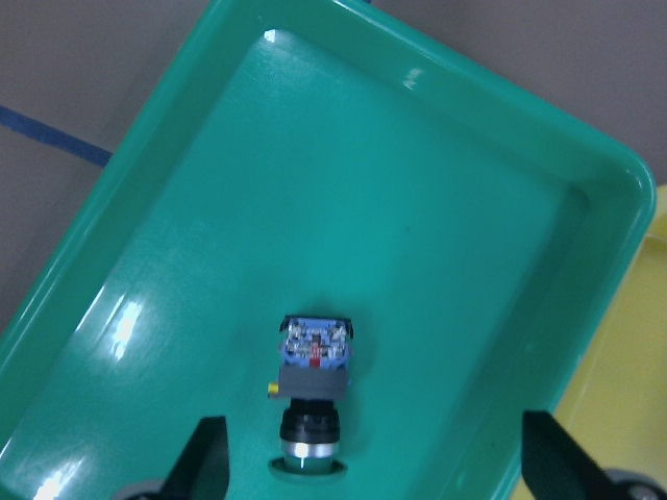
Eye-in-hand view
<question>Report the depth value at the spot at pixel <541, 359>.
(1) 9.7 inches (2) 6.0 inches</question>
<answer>(1)</answer>
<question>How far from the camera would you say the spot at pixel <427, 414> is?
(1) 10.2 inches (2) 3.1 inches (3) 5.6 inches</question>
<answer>(1)</answer>
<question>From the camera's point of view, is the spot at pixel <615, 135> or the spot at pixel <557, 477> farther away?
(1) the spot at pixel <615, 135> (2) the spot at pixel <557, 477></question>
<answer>(1)</answer>
